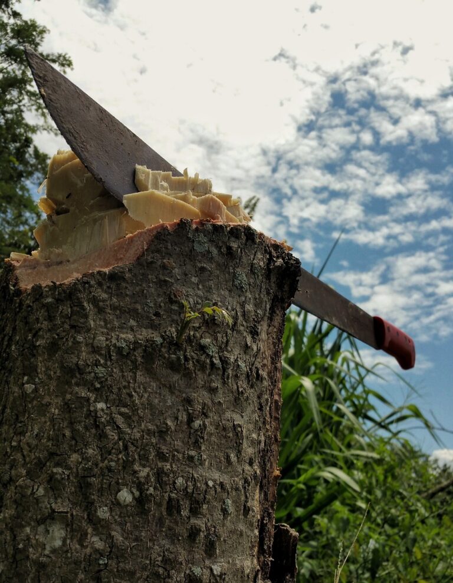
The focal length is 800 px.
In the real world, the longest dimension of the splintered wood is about 0.199 m.
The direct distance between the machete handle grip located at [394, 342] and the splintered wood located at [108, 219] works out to 0.704 m.
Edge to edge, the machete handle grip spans 0.045 m.
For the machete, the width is 0.059 m.
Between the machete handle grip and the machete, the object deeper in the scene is the machete handle grip.
